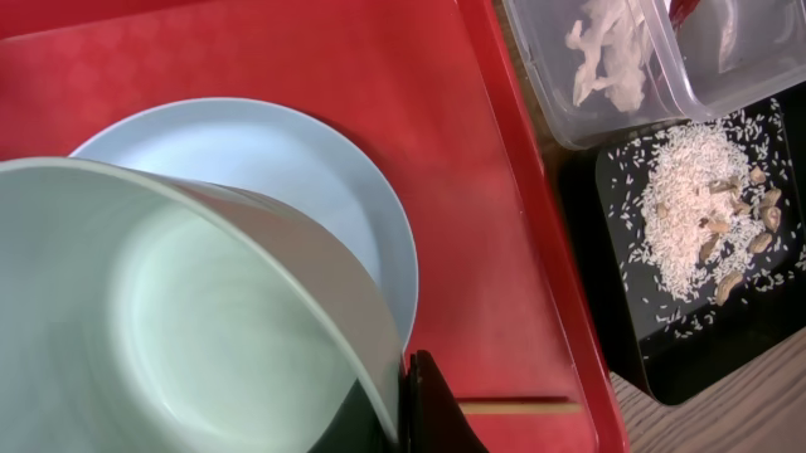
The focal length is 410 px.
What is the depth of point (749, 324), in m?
0.334
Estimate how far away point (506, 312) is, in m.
0.274
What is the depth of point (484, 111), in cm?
26.9
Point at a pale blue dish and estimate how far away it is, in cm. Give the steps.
Position in the image: (315, 178)
Opposite edges: (146, 110), (417, 265)
Span in the image = sqrt((417 - 146)**2 + (265 - 110)**2) = 312 px
Actual span ~ 16.0 cm
Distance from the camera = focal length * actual span / span in the image = 410 * 16.0 / 312 = 21.0 cm
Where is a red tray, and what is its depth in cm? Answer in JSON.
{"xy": [378, 74], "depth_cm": 24.6}
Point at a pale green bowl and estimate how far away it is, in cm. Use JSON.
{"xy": [190, 315], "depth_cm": 13.1}
